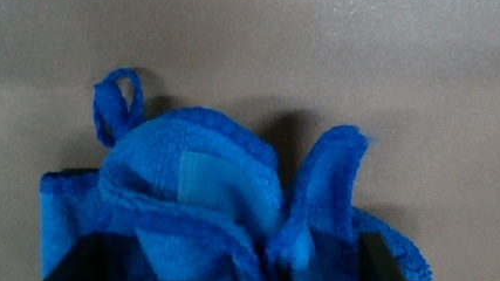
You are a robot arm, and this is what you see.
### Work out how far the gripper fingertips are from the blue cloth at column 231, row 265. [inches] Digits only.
1.8

